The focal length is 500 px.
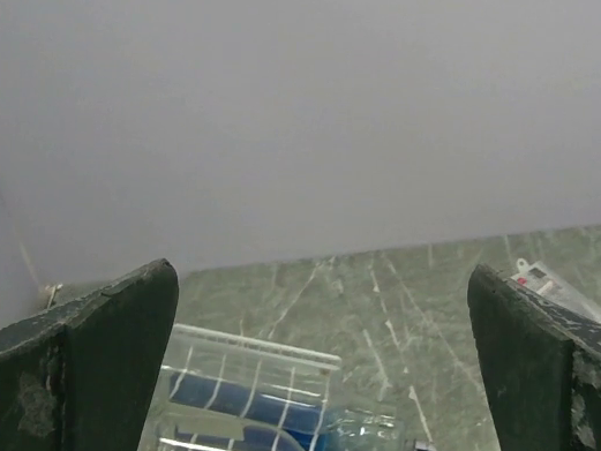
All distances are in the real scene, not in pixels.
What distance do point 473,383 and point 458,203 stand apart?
0.32 metres

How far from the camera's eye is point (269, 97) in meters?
0.69

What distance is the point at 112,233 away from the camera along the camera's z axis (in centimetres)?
80.0

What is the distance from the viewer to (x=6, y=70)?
630 mm

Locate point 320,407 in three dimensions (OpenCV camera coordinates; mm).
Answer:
(22, 197, 544)

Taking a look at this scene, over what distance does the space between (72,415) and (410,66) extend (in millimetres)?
676

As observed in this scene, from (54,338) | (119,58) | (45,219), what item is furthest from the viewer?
(45,219)

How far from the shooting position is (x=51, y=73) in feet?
2.09

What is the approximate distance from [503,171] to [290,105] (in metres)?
0.39

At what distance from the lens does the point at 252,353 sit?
568mm

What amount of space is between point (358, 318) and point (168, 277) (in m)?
0.65

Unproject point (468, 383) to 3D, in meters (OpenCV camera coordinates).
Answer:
(0.234, 0.219, 0.677)

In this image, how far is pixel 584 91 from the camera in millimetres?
747

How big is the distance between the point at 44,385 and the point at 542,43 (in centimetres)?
77.6

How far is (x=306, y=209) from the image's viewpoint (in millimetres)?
819

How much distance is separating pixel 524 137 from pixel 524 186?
0.10 meters

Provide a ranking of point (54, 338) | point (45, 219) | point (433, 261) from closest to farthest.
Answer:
point (54, 338) → point (45, 219) → point (433, 261)

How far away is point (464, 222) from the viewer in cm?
88.3

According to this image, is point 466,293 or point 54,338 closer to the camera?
point 54,338

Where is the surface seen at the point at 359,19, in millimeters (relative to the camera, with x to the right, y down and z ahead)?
(78, -270, 638)

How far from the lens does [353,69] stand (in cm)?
68.0

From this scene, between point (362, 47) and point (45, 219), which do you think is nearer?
point (362, 47)

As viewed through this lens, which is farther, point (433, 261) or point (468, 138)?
point (433, 261)
